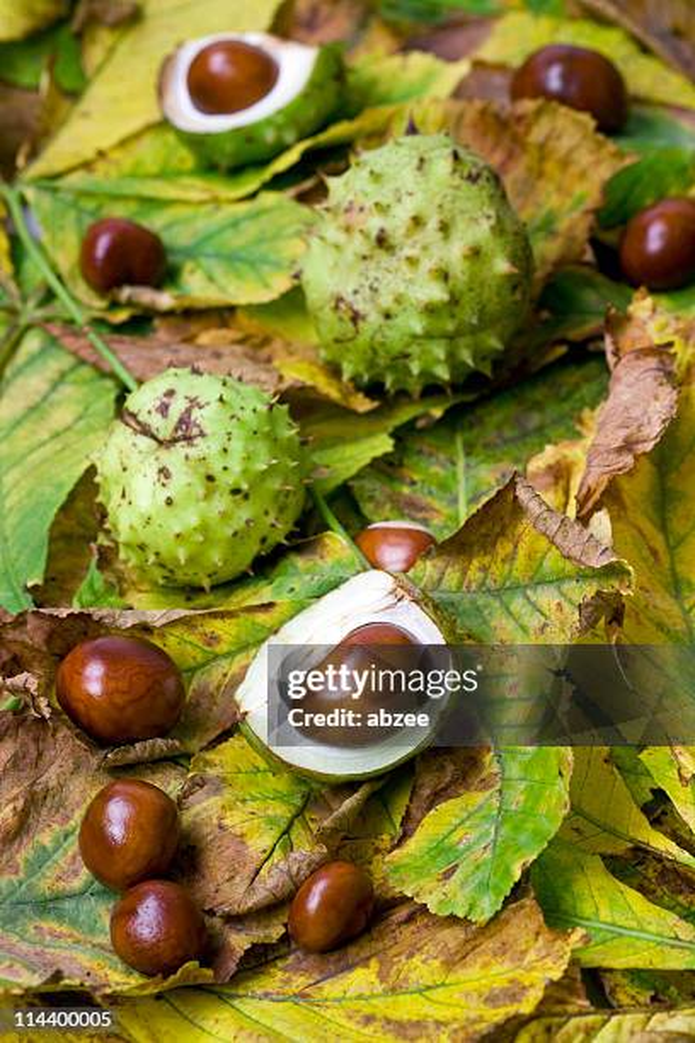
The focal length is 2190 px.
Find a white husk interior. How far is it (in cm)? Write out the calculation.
Position in the image: (329, 634)
Edges: (295, 766), (379, 571)
Apparent size = √((379 − 295)² + (766 − 571)²) = 212 px
True size ≈ 4.4 cm
Depth = focal length × true size ÷ apparent size = 2190 × 4.4 ÷ 212 = 45.5 cm
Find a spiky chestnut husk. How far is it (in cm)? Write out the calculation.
Position in the image: (418, 265)
Edges: (397, 387), (438, 135)
Apparent size = √((438 − 397)² + (387 − 135)²) = 255 px
True size ≈ 6.0 cm
Depth = focal length × true size ÷ apparent size = 2190 × 6.0 ÷ 255 = 51.5 cm
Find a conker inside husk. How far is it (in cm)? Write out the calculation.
Position in the image: (344, 691)
Edges: (322, 742), (399, 628)
Apparent size = √((399 − 322)² + (742 − 628)²) = 138 px
True size ≈ 2.8 cm
Depth = focal length × true size ÷ apparent size = 2190 × 2.8 ÷ 138 = 44.4 cm
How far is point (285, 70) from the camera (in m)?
0.591
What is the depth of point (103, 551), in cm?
50.7
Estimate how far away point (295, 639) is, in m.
0.466
